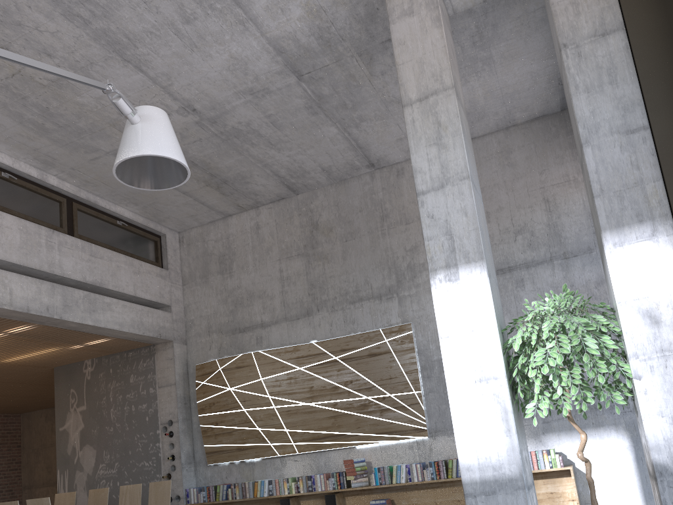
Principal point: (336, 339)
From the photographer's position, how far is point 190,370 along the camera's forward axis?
29.7ft

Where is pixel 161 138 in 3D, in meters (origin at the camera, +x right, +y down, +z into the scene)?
(-1.02, -1.17, 3.35)

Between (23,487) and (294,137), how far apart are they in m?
12.4

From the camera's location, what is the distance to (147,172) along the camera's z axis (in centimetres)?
345

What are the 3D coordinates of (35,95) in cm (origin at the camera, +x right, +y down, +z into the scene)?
(-302, -245, 579)

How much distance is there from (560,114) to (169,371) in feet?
21.4

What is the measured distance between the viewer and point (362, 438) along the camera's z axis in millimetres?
7710

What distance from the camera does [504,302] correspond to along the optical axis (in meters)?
7.25

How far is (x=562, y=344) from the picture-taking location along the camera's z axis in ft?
11.8

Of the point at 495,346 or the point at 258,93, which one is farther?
the point at 258,93

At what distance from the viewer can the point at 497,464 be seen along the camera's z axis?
3.78 meters

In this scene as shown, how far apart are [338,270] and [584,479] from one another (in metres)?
4.17

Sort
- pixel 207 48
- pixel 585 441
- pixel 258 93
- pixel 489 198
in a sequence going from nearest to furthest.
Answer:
pixel 585 441 → pixel 207 48 → pixel 258 93 → pixel 489 198

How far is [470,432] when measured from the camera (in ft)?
12.7

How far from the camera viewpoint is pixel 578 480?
665 centimetres

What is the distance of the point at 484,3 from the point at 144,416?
7071 millimetres

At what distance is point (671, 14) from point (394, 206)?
4535 millimetres

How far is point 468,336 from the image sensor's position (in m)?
3.96

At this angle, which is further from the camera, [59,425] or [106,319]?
[59,425]

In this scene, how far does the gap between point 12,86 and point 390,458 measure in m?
5.92

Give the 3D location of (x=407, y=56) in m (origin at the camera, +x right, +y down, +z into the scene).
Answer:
(0.55, -2.18, 4.43)

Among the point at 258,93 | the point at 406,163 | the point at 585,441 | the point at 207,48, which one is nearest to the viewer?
the point at 585,441
